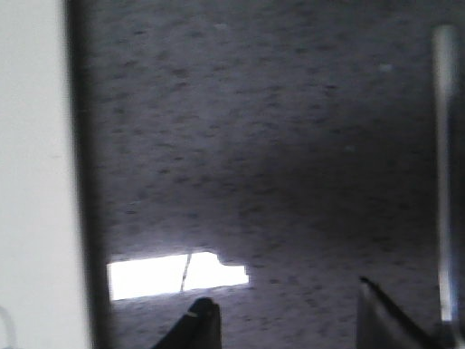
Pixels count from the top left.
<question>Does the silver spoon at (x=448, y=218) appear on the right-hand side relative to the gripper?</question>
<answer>Yes.</answer>
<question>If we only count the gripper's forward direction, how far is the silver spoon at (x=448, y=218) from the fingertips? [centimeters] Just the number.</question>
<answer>9.5</answer>
